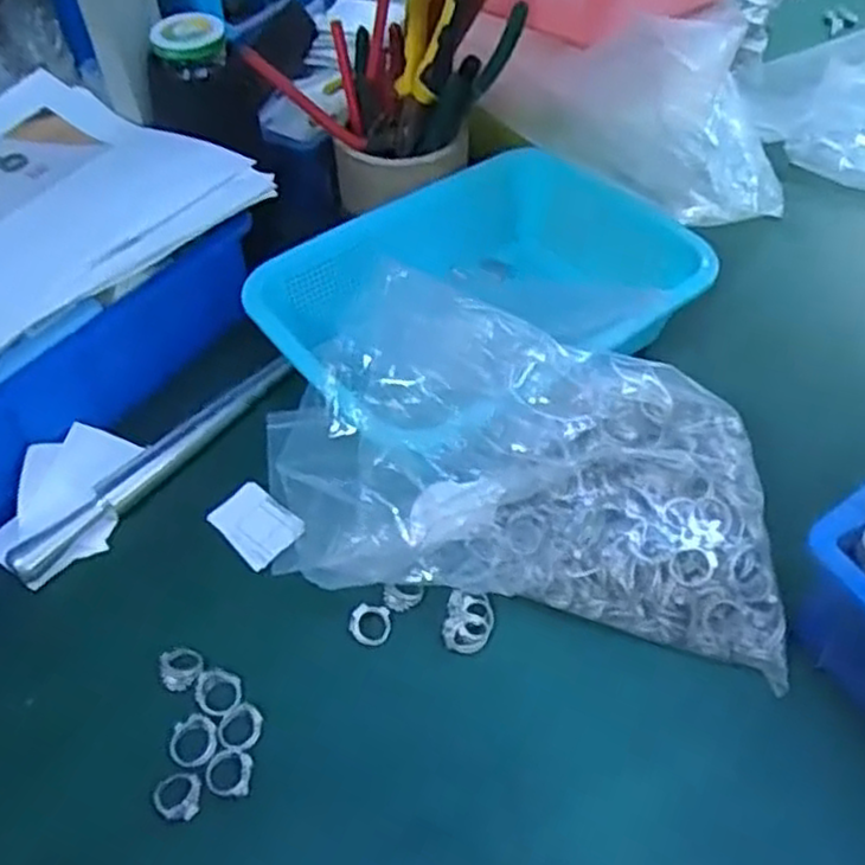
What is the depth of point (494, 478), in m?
0.396
